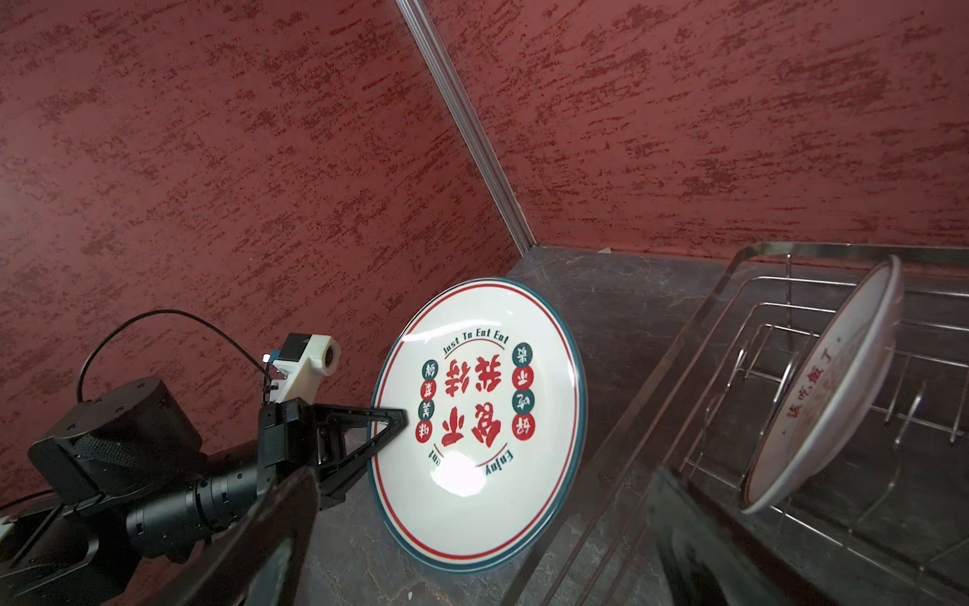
fingertip-to-dish rack at (869, 531) distance: 33.0 centimetres
the plate at (482, 375) offset from the jaw tips along pointing direction: 16.0 centimetres
lateral correction for the plate at (482, 375): right 0.6 centimetres
